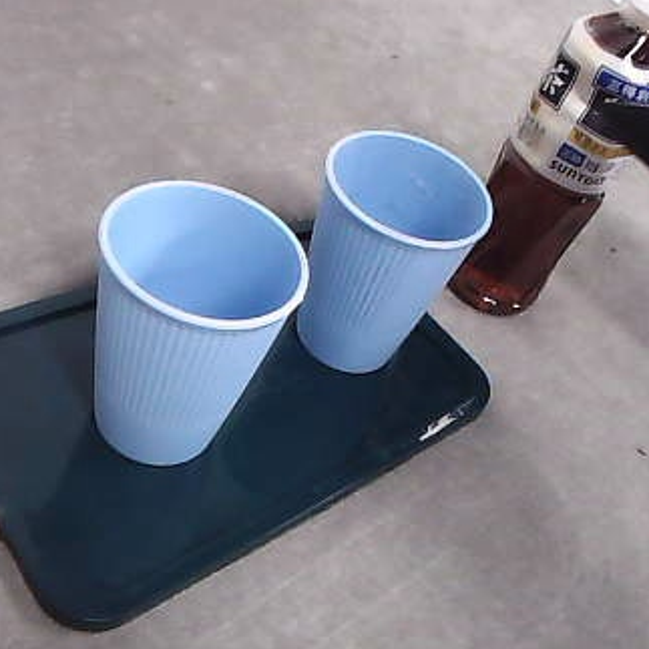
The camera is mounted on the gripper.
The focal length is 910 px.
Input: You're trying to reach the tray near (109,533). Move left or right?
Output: left
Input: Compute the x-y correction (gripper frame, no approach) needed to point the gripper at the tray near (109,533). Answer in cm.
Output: left by 9 cm, then down by 14 cm
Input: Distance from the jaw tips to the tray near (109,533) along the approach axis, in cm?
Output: 23 cm
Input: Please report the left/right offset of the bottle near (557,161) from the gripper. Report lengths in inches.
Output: right by 5 in
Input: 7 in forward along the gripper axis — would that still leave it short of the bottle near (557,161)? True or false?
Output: true
